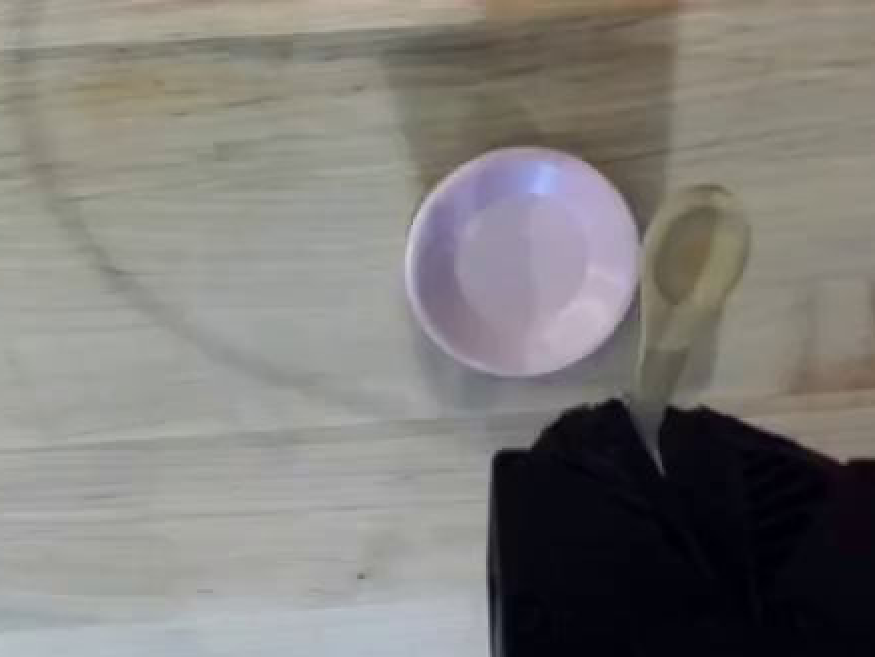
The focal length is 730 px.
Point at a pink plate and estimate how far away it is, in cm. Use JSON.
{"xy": [522, 232], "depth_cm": 24.5}
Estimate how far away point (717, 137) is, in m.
0.24
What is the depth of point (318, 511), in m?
0.30
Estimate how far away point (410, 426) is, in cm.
28.1
